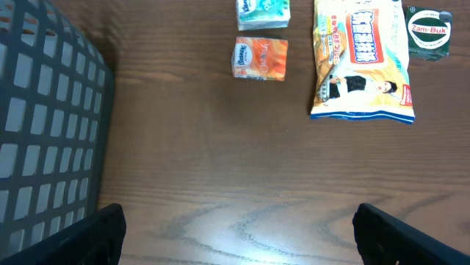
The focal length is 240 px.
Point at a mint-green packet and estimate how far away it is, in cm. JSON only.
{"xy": [261, 14], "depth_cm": 32.9}
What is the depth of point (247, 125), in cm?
34.2
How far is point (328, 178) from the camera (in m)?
0.328
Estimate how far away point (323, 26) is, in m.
0.329
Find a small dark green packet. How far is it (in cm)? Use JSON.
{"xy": [428, 21], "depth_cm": 32.2}
